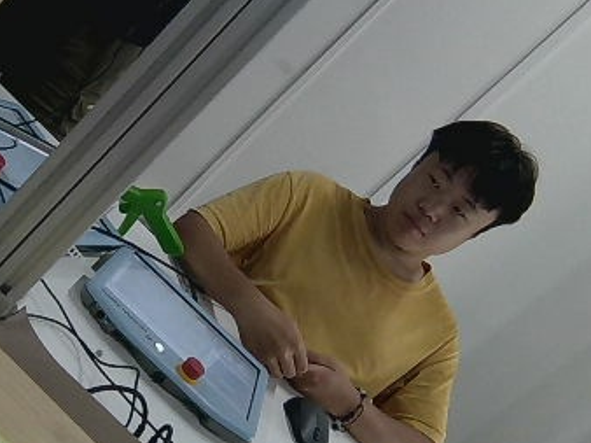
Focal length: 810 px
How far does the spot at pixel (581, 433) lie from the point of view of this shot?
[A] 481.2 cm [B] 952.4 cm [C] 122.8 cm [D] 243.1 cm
D
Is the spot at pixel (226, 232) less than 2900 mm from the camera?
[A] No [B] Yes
B
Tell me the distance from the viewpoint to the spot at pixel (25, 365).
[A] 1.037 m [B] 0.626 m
B
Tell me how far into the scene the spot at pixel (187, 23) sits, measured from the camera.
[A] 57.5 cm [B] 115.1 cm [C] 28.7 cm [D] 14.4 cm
A
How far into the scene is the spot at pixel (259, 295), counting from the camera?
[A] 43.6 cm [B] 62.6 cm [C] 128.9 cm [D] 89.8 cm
C
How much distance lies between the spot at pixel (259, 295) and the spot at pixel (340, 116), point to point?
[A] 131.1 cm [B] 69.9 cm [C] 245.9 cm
A
